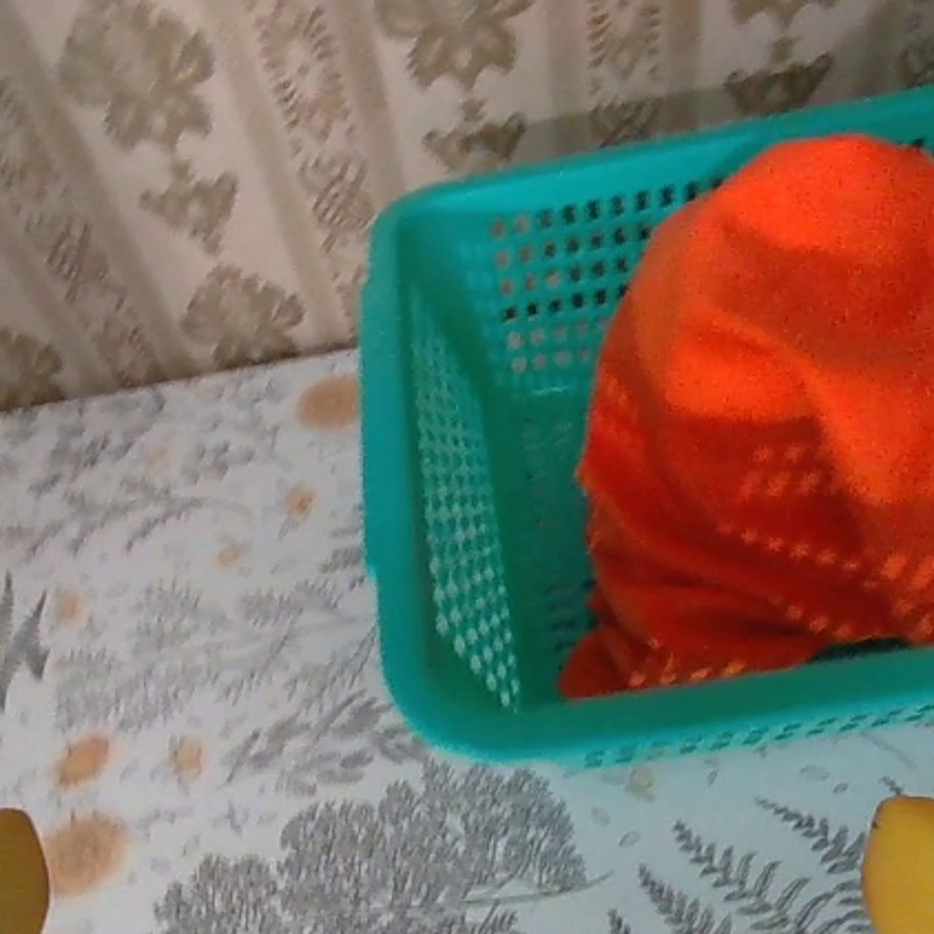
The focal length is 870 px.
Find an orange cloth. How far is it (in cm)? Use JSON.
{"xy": [868, 408], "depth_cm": 23.9}
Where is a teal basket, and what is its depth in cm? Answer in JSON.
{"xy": [499, 275], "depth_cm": 38.9}
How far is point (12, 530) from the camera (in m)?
0.438
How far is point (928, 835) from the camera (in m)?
0.083
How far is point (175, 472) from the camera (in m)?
0.445
